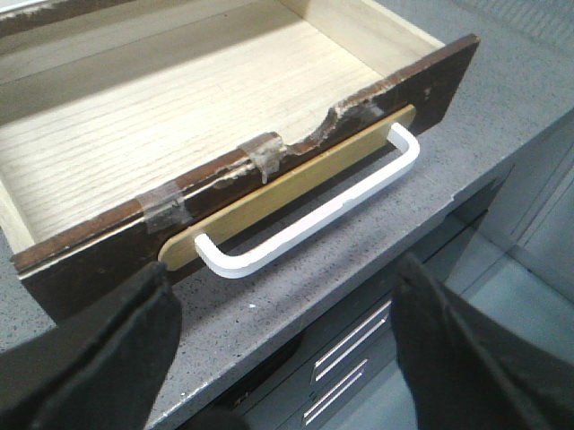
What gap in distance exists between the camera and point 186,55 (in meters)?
0.39

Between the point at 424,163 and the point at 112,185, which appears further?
the point at 424,163

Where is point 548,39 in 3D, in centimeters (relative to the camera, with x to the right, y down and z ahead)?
(39.2, -23.4, 66.6)

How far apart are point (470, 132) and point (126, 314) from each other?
20.27 inches

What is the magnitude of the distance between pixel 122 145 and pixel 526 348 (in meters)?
0.30

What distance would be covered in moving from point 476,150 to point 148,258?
1.344ft

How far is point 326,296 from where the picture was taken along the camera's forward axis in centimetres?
38.7

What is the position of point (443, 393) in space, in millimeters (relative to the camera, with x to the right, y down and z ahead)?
(31, 39, 87)

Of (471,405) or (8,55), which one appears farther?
(8,55)

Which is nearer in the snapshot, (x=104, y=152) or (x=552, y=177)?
(x=104, y=152)

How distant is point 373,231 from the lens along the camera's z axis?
0.43 metres

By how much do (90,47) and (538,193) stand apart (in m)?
1.12

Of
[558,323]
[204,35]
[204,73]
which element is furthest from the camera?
[558,323]

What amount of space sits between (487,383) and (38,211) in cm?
28.3

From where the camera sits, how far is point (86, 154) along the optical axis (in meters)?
0.31

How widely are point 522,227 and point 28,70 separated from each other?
1.26m

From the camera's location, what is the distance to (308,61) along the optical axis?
0.40 meters

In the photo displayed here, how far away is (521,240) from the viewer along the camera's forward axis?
1.29 meters

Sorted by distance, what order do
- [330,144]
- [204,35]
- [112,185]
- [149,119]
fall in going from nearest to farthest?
[330,144] → [112,185] → [149,119] → [204,35]

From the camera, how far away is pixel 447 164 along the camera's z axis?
1.611ft

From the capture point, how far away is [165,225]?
0.22 m

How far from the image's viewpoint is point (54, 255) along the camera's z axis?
0.609ft

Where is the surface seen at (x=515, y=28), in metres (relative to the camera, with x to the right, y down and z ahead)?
(0.352, -0.258, 0.686)
